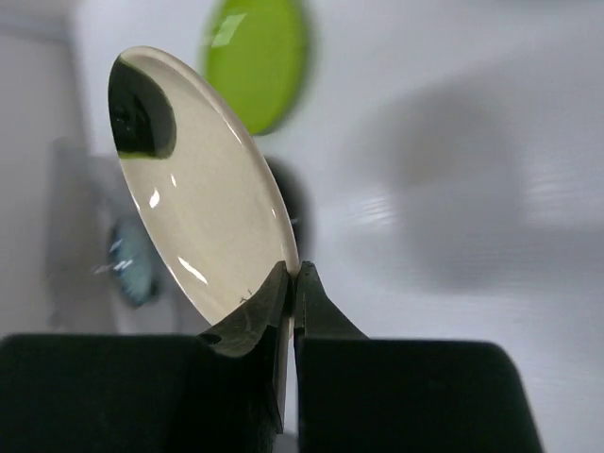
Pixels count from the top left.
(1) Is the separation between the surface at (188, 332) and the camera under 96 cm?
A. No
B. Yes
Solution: B
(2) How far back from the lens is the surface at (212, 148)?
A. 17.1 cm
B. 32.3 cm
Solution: A
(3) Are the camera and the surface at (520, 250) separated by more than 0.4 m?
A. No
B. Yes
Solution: A
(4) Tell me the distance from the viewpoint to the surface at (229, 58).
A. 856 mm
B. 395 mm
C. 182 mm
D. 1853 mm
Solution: B
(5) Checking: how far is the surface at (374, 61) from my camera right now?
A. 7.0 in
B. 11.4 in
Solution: B
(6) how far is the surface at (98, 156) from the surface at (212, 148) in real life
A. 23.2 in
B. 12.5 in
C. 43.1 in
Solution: A
